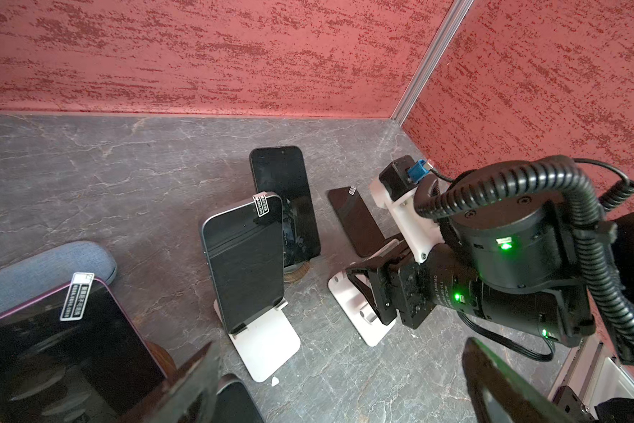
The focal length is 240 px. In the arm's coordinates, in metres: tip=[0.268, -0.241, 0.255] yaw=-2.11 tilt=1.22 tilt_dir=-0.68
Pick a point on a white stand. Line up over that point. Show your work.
White stand: pixel (267, 342)
Spot straight below the gripper: (260, 413)
Error right in the picture ≈ -0.007 m (measured parallel to the ground, though from here the point appears right of the landing spot)
Error up in the picture ≈ 0.064 m
Picture right, in the arm's axes = (cos(yaw), sin(yaw)) = (cos(-2.11), sin(-2.11)) = (-0.513, -0.858)
Picture up, in the arm's axes = (-sin(yaw), cos(yaw)) = (0.858, -0.513)
Move = error right × picture right + error up × picture up = -0.007 × (-0.513, -0.858) + 0.064 × (0.858, -0.513) = (0.059, -0.027) m
Goal = tip + move = (0.268, -0.241) + (0.059, -0.027) = (0.327, -0.268) m
Length of the move = √(0.059² + (-0.027)²) = 0.065 m
Lined up to begin with (within 0.02 m)? 0.065 ≥ 0.02, so no
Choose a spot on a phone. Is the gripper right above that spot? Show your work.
Phone: pixel (240, 230)
Spot straight below the gripper: (260, 413)
Error right in the picture ≈ -0.058 m
Error up in the picture ≈ 0.104 m
Picture right, in the arm's axes = (cos(yaw), sin(yaw)) = (cos(-2.11), sin(-2.11)) = (-0.513, -0.858)
Picture up, in the arm's axes = (-sin(yaw), cos(yaw)) = (0.858, -0.513)
Move = error right × picture right + error up × picture up = -0.058 × (-0.513, -0.858) + 0.104 × (0.858, -0.513) = (0.119, -0.004) m
Goal = tip + move = (0.268, -0.241) + (0.119, -0.004) = (0.387, -0.245) m
Length of the move = √(0.119² + (-0.004)²) = 0.119 m
Lined up (within 0.02 m)? 0.119 ≥ 0.02, so no
